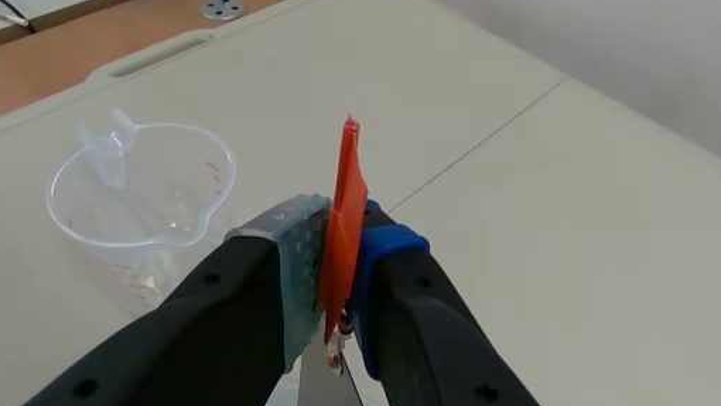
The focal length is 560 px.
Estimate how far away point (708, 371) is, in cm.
34.9
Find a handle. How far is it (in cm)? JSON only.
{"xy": [176, 45], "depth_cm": 52.8}
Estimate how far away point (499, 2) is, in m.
0.714
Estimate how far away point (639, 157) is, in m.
0.474
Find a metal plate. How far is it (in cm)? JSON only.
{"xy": [217, 9], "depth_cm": 96.3}
